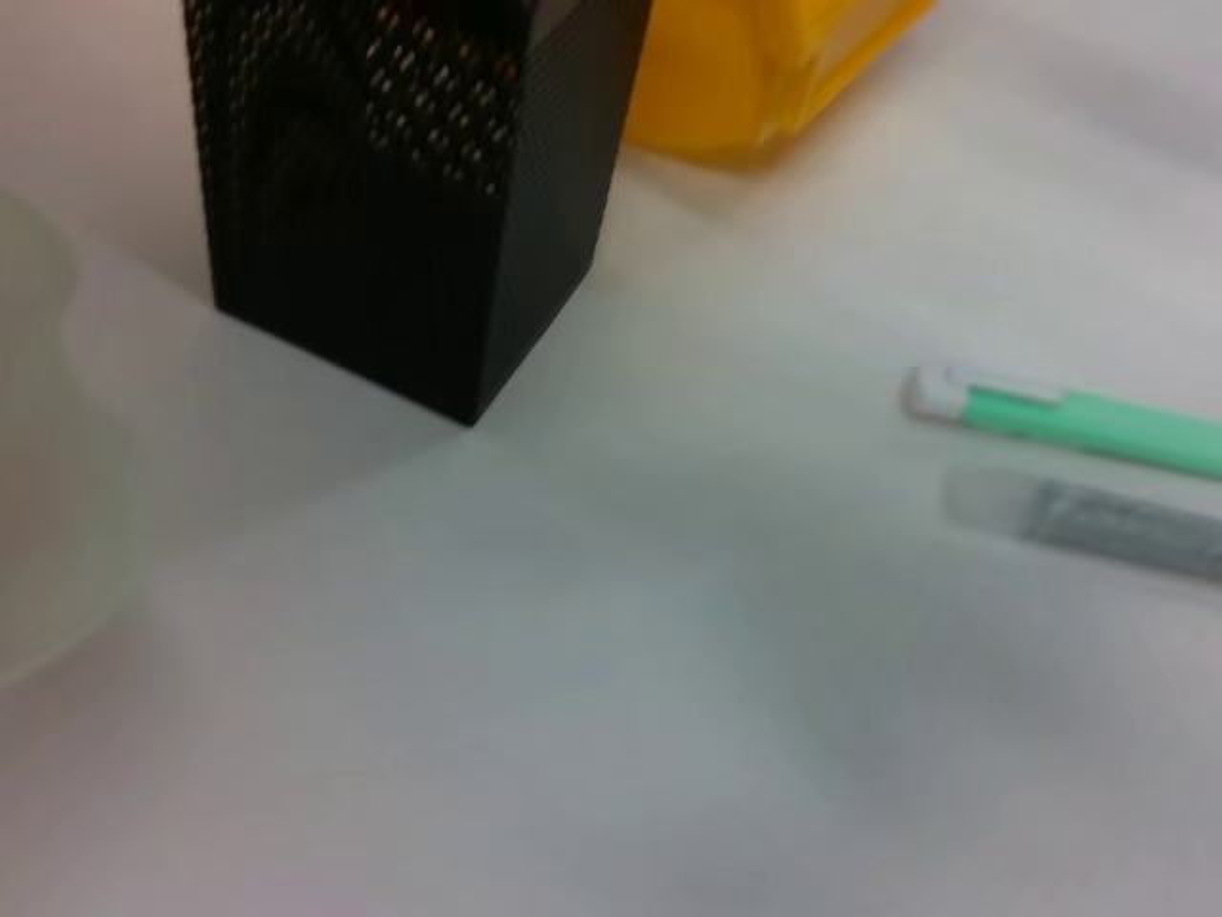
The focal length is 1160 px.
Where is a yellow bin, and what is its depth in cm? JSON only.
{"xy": [736, 71], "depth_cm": 31.4}
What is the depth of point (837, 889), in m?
0.223
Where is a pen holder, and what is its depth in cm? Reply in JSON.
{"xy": [409, 153], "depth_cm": 22.5}
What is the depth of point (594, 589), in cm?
25.5
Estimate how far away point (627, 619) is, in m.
0.252
